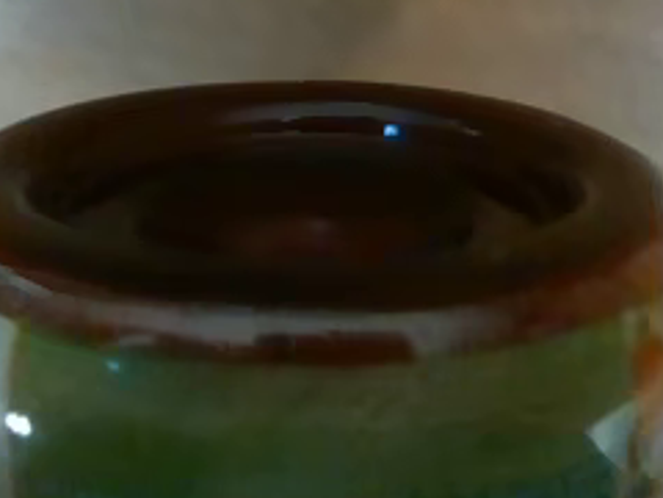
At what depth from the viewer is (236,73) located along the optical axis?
14.1cm

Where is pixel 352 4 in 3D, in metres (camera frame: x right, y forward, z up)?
(0.003, 0.128, 0.035)

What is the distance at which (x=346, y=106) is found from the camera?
0.125 m

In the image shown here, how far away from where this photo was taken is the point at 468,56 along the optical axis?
12.9 cm

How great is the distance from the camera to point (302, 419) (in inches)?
2.19

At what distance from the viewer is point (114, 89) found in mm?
150

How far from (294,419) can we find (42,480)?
0.018 metres

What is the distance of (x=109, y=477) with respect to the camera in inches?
2.24

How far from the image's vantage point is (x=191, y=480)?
0.056 m

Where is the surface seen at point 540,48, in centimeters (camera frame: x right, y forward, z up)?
(2.9, 12.5, 2.8)

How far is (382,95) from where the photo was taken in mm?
125

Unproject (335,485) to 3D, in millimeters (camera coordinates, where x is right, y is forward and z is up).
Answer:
(0, 56, -14)

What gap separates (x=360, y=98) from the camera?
12.5cm
